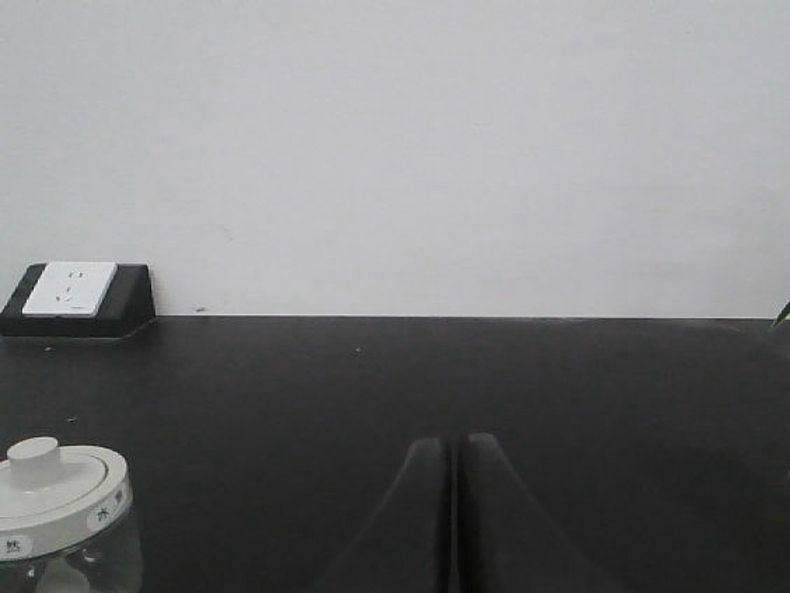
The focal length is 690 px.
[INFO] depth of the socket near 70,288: 84 cm
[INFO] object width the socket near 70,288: 9 cm
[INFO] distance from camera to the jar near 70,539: 33 cm
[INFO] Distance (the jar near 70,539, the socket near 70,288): 59 cm
